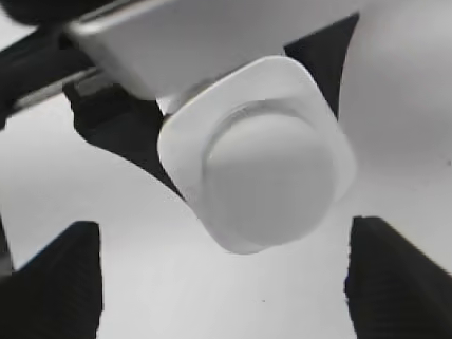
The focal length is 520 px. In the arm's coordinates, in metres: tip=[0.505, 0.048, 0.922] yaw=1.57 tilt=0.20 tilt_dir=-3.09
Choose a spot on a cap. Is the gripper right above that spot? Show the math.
Cap: at (268, 174)
Where the gripper would land: (227, 209)
Gap right in the picture ≈ 0.012 m
Gap up in the picture ≈ 0.010 m
Picture right, in the arm's axes = (cos(yaw), sin(yaw)) = (cos(1.57), sin(1.57)) = (0.001, 1.000)
Picture up, in the arm's axes = (-sin(yaw), cos(yaw)) = (-1.000, 0.001)
Move = gap right * picture right + gap up * picture up = 0.012 * (0.001, 1.000) + 0.010 * (-1.000, 0.001) = (-0.010, 0.012) m
Target = tip + move = (0.505, 0.048) + (-0.010, 0.012) = (0.495, 0.060) m
Length of the move = sqrt((-0.010)^2 + 0.012^2) = 0.016 m
Lined up (within 0.02 m)? 0.016 < 0.02, so yes
